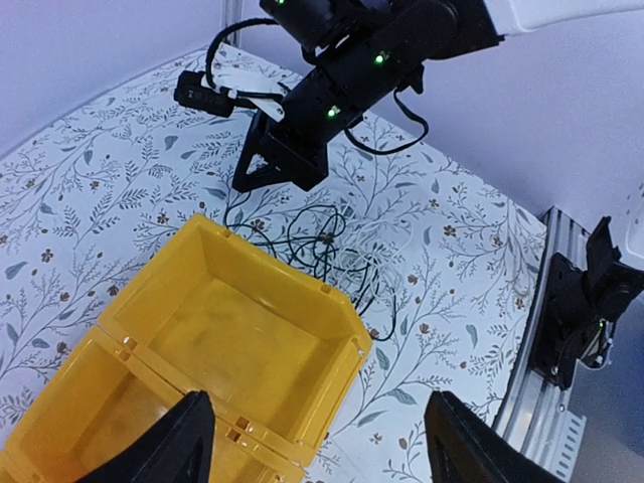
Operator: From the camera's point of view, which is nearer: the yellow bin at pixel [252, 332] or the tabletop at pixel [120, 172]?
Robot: The yellow bin.
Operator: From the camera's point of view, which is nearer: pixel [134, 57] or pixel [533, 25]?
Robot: Pixel [533, 25].
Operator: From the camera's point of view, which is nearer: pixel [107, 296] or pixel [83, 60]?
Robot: Pixel [107, 296].
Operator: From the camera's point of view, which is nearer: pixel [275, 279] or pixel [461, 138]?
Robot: Pixel [275, 279].
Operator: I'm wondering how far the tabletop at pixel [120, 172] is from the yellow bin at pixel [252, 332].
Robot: Roughly 263mm.
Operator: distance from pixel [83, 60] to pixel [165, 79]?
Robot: Roughly 151mm.
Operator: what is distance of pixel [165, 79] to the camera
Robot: Roughly 505mm.
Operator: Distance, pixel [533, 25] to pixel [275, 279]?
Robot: Roughly 259mm.
